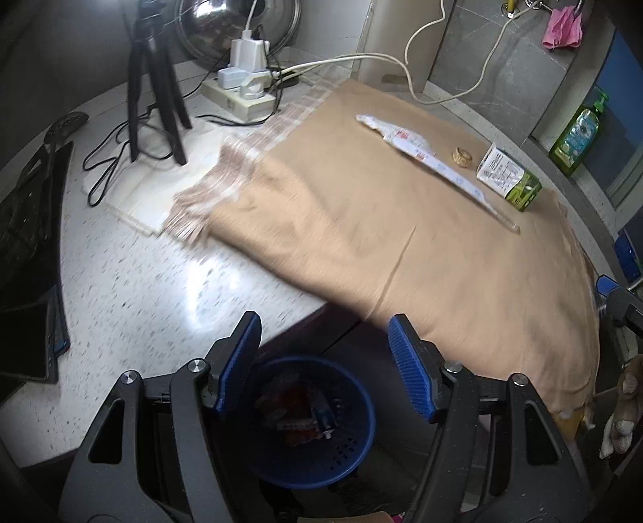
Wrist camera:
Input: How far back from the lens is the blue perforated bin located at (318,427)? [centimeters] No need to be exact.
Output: I'd estimate 47 centimeters.
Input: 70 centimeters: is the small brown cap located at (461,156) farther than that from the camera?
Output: No.
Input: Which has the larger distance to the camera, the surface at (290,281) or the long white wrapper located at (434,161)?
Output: It would be the long white wrapper located at (434,161).
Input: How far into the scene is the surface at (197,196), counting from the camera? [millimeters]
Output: It's roughly 208 millimeters from the lens.
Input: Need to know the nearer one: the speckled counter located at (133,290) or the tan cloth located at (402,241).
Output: the speckled counter
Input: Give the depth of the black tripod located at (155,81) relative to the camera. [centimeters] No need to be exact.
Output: That's 16 centimeters.
